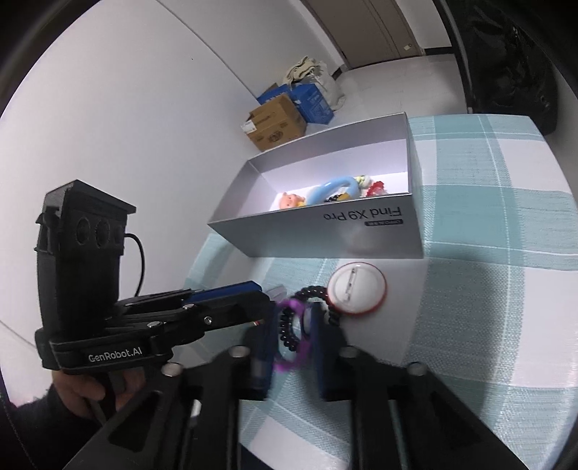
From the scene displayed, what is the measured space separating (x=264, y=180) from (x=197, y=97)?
1023 mm

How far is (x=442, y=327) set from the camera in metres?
0.107

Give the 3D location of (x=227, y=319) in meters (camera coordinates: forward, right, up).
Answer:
(0.120, -0.039, -0.039)

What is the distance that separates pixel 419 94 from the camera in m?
0.944

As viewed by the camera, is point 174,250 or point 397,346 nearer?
point 397,346

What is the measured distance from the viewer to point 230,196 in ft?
0.744

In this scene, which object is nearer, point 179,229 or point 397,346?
point 397,346

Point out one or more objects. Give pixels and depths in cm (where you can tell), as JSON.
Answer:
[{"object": "grey box", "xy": [325, 239], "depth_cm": 15.9}, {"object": "purple ring", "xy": [293, 325]}]

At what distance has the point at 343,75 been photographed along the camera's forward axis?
5.791 ft

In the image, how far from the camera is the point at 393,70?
1.299m

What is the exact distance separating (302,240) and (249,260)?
9.3 cm

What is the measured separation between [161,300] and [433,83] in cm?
170.7

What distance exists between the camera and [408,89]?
1.030 metres

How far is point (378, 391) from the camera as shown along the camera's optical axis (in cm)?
5.8

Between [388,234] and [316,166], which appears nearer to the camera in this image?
[388,234]

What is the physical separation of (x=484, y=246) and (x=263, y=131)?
1.134 meters

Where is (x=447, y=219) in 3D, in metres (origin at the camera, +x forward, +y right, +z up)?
(0.139, 0.116, 0.024)

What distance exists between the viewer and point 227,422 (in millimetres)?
46
